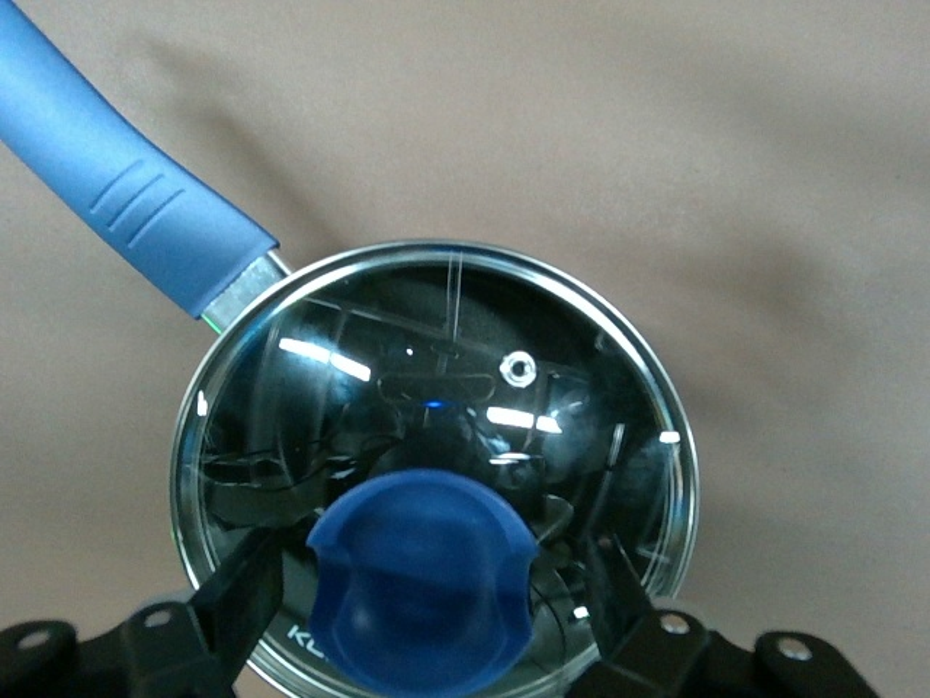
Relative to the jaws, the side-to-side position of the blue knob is 0.001 m to the left.
